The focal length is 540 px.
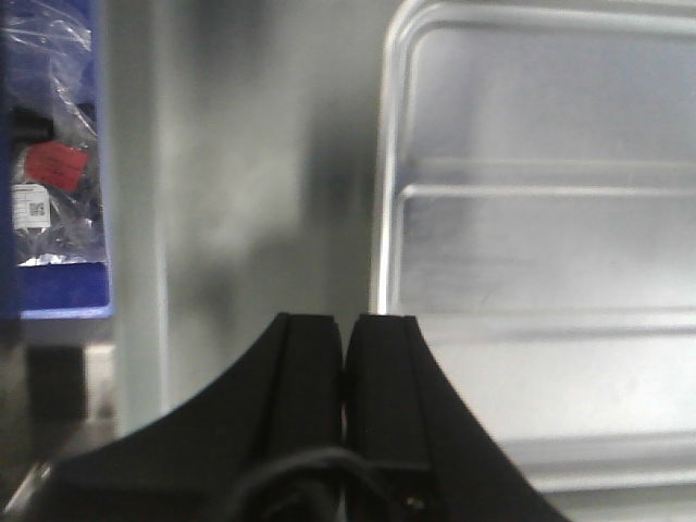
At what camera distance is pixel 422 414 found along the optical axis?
0.263 ft

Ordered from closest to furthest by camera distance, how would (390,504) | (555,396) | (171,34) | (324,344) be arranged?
(390,504) < (324,344) < (171,34) < (555,396)

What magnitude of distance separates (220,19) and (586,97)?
0.100m

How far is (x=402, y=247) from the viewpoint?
5.90 inches

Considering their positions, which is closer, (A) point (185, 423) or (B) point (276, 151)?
(A) point (185, 423)

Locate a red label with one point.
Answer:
(49, 163)

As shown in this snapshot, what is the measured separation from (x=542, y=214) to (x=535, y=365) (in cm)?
4.6

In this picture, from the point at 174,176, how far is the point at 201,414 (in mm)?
82

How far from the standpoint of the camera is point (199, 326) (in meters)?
0.158

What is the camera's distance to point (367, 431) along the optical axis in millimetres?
76

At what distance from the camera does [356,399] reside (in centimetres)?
8.6

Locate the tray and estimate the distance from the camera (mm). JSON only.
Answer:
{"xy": [544, 239], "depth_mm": 155}

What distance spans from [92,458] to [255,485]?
0.019 metres

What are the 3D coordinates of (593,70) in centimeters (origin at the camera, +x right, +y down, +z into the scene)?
(6.9, -4.6, 14.8)

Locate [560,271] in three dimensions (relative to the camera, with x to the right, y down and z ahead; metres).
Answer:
(0.065, 0.010, 0.158)

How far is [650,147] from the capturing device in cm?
15.4

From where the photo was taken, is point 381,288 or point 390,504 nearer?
point 390,504

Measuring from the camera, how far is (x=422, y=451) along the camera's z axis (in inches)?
2.82

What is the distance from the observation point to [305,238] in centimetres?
15.0
